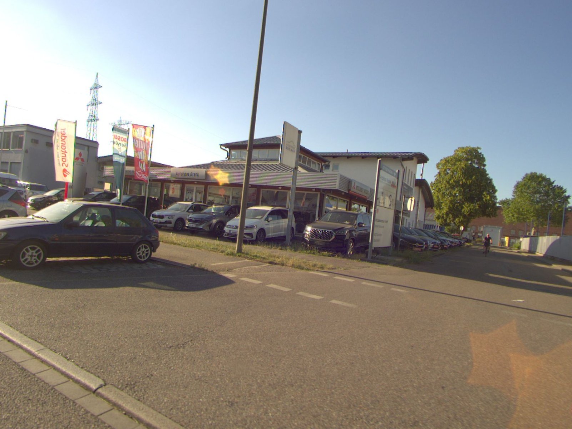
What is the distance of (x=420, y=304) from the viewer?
284 inches

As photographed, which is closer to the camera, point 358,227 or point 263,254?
point 263,254

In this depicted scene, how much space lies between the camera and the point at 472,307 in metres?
7.32

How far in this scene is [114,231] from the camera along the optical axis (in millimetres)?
7717

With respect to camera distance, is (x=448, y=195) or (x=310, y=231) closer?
(x=310, y=231)

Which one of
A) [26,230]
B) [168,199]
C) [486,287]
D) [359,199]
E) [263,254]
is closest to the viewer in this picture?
[26,230]

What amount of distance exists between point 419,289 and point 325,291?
2776mm

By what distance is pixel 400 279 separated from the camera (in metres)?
10.2

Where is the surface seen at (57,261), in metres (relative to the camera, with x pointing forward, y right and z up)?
(7.58, -5.07, -1.01)

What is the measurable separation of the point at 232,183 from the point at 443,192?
48373 mm

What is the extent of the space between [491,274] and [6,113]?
3627cm

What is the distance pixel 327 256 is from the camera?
13144 mm

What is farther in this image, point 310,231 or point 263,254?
point 310,231

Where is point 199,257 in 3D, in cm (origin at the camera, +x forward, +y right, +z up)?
(1008, -252, -119)

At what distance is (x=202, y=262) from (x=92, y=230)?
2.53 metres

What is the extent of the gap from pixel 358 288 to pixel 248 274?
99.8 inches

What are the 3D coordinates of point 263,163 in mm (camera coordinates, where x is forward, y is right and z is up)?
(26399, -1715, 3622)

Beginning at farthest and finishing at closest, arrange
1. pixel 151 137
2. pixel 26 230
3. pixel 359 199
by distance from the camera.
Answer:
pixel 359 199
pixel 151 137
pixel 26 230

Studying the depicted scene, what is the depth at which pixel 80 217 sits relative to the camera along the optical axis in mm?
7240

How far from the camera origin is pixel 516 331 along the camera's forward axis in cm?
598

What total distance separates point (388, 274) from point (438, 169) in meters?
56.0

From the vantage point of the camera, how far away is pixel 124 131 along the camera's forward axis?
779 inches

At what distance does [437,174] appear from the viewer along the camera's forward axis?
59.1 metres
